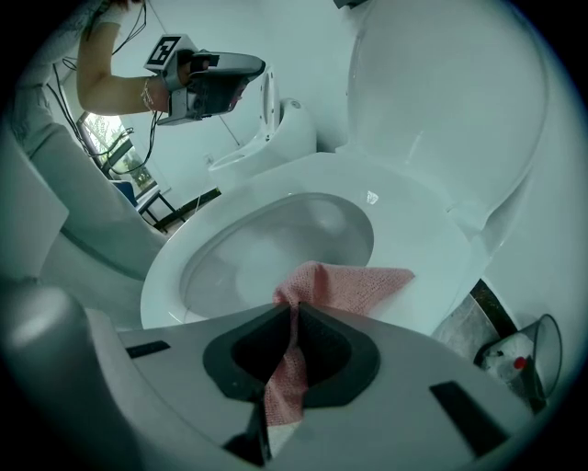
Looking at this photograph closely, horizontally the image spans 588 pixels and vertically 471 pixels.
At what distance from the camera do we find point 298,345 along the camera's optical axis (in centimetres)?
9.4

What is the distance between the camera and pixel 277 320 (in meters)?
0.082

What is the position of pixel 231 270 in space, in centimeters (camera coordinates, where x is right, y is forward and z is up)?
(-15.3, 31.1, -8.8)

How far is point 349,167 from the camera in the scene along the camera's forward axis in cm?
25.1

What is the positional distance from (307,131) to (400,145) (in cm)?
59.3

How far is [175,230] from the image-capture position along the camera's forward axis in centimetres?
119.2

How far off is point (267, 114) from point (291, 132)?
1.054ft

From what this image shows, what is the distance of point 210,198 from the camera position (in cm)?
136.7

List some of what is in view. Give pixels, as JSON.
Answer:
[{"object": "pink cloth", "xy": [344, 284]}, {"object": "small bin", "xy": [514, 354]}]

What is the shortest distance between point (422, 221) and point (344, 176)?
15.5cm

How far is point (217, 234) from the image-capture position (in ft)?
0.807

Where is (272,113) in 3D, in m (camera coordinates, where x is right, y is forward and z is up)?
(-0.107, 0.540, 0.579)

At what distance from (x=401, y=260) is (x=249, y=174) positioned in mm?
722

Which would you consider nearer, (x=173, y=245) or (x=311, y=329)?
(x=311, y=329)

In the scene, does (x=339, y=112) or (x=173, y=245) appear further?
(x=339, y=112)

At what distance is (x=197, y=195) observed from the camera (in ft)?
4.401

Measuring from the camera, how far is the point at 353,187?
23.3cm

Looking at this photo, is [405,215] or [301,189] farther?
[301,189]
